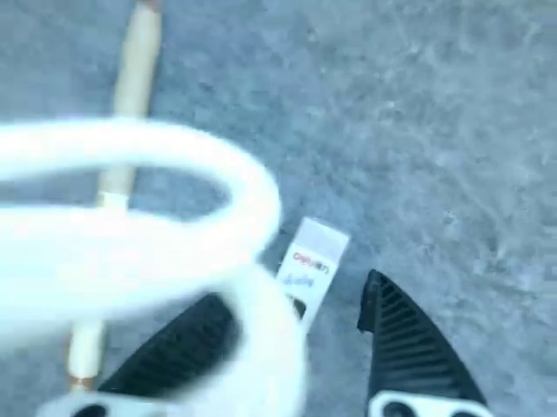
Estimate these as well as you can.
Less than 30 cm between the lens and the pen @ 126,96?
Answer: Yes.
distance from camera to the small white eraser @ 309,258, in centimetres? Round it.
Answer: 12 cm.
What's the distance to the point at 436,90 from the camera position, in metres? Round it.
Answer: 0.13 m.
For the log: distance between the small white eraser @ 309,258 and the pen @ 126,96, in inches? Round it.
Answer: 3 in.
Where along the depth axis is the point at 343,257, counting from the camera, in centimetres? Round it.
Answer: 13 cm.
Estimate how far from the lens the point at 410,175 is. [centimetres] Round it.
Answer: 13 cm.
